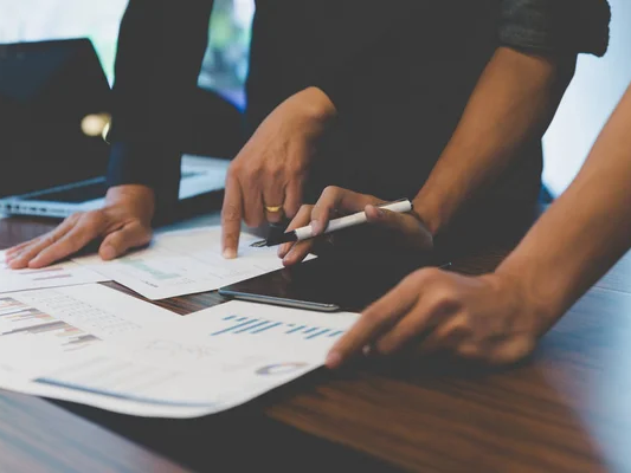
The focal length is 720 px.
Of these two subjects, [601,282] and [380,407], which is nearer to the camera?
[380,407]

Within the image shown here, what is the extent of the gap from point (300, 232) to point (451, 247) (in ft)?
0.92

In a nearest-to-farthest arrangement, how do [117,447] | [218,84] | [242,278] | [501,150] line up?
[117,447], [242,278], [501,150], [218,84]

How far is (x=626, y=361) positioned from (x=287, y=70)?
34.6 inches

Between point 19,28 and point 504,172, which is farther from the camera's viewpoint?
point 19,28

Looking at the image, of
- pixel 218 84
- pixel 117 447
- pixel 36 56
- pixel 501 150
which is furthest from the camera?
pixel 218 84

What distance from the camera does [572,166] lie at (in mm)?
2160

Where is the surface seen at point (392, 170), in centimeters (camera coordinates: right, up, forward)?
(14, 12, 132)

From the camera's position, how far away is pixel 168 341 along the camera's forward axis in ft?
2.15

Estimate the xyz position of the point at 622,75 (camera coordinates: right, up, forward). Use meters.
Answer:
(0.85, 0.45, 2.01)

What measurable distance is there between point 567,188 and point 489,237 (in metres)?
0.45

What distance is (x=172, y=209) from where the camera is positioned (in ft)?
4.21

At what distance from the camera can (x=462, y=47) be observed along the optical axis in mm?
1221

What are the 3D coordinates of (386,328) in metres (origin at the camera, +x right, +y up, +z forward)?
(0.06, -0.08, 0.60)

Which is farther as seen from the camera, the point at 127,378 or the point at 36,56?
the point at 36,56

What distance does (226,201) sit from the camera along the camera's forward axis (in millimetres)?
1029

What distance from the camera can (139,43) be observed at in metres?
1.29

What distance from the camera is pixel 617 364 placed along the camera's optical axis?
0.63 metres

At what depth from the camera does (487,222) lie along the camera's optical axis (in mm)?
1233

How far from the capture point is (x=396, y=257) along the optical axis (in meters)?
0.93

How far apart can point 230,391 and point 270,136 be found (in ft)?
1.92

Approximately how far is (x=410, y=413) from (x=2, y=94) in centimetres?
112

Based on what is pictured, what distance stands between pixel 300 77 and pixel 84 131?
482mm
